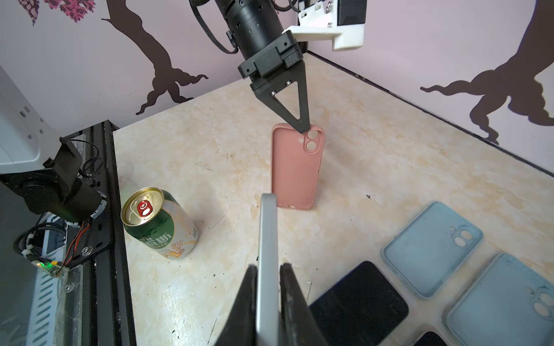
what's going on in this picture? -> a robot arm's gripper is at the top of a pink phone case on a marble-look table, with a drink can, light blue cases and a black phone also on the table.
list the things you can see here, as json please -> ["robot arm with a gripper", "pink phone case", "light blue phone cases", "black phone", "green and white drink can", "marble-look table", "wall with tree decals", "camera's own gripper"]
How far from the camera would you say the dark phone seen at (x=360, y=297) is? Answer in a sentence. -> The depth is 26.3cm.
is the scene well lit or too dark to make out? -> it's well lit and easy to make out.
